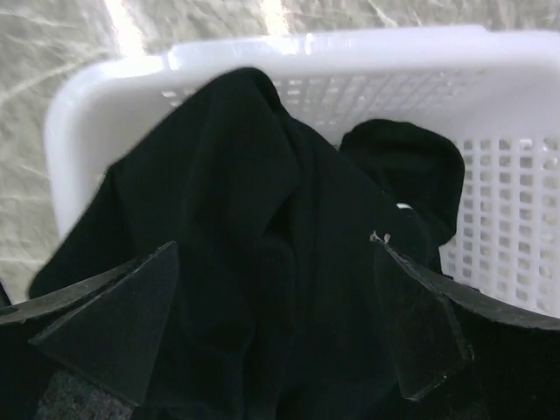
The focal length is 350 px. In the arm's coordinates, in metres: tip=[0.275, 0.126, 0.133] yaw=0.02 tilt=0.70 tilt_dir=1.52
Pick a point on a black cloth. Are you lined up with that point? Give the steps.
Black cloth: at (271, 213)
Where the gripper would land if it went straight down: (274, 242)
Offset right in the picture ≈ -0.002 m
Offset up in the picture ≈ 0.013 m
Picture right, in the arm's axes = (cos(yaw), sin(yaw)) = (cos(0.02), sin(0.02)) = (1.000, 0.020)
Picture up, in the arm's axes = (-sin(yaw), cos(yaw)) = (-0.020, 1.000)
Move = offset right * picture right + offset up * picture up = -0.002 * (1.000, 0.020) + 0.013 * (-0.020, 1.000) = (-0.002, 0.013) m
New position = tip + move = (0.275, 0.126) + (-0.002, 0.013) = (0.273, 0.139) m
Distance to move = sqrt((-0.002)^2 + 0.013^2) = 0.013 m
Lined up (within 0.02 m)? 0.013 < 0.02, so yes
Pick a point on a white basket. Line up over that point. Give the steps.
White basket: at (483, 87)
Where the gripper would land if it went straight down: (274, 242)
Offset right in the picture ≈ 0.113 m
Offset up in the picture ≈ 0.075 m
Picture right, in the arm's axes = (cos(yaw), sin(yaw)) = (cos(0.02), sin(0.02)) = (1.000, 0.020)
Picture up, in the arm's axes = (-sin(yaw), cos(yaw)) = (-0.020, 1.000)
Move = offset right * picture right + offset up * picture up = 0.113 * (1.000, 0.020) + 0.075 * (-0.020, 1.000) = (0.112, 0.077) m
New position = tip + move = (0.275, 0.126) + (0.112, 0.077) = (0.387, 0.203) m
Distance to move = sqrt(0.112^2 + 0.077^2) = 0.136 m
Lined up before moving (within 0.02 m)? 0.136 >= 0.02, so no
